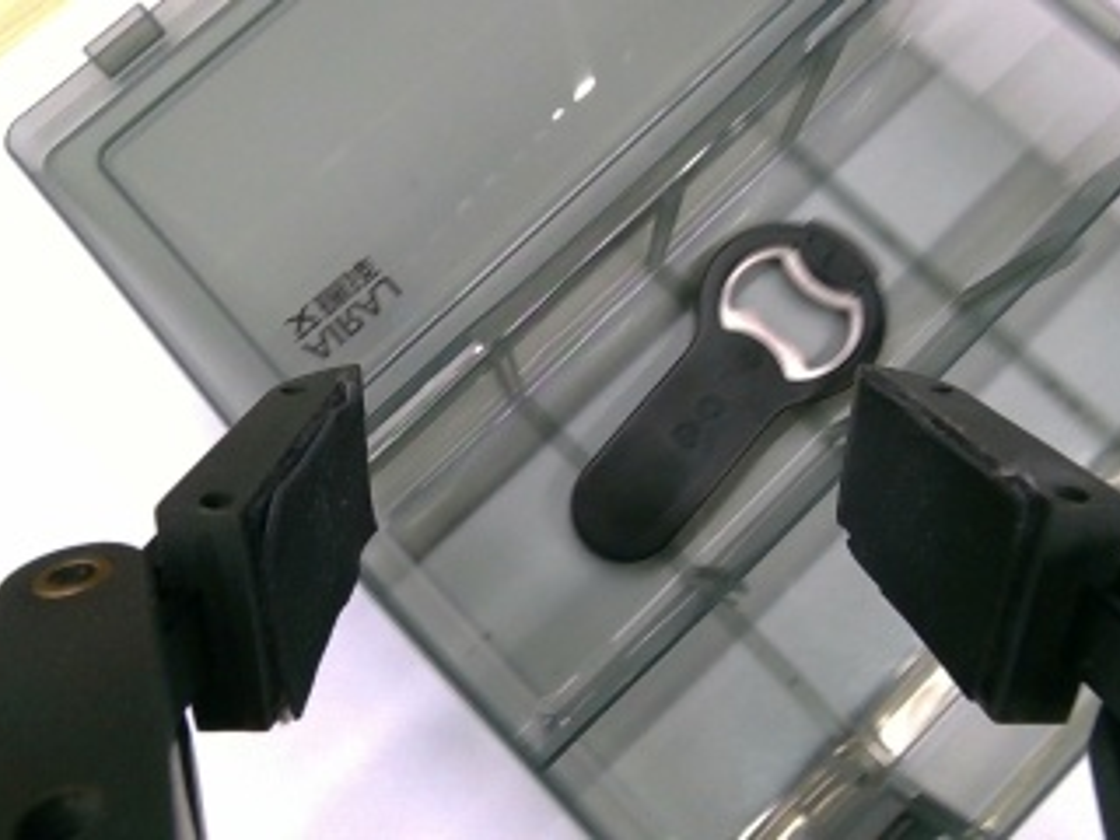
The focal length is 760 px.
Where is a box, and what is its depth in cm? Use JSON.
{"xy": [943, 229], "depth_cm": 19.4}
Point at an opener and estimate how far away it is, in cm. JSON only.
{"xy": [729, 393], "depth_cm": 17.6}
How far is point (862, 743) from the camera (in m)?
0.173
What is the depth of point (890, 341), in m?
0.189
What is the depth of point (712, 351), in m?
0.179
